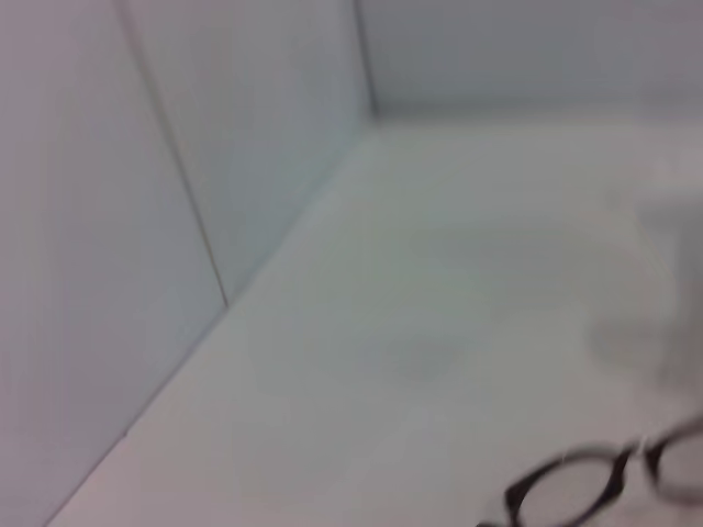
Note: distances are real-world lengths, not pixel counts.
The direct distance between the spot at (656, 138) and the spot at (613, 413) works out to 39.2 cm.
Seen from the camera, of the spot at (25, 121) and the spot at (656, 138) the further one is the spot at (656, 138).
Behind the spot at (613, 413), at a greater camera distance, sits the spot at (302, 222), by 24.5 cm.
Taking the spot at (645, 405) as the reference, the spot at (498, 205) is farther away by 22.1 cm.
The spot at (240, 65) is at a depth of 52.7 cm.
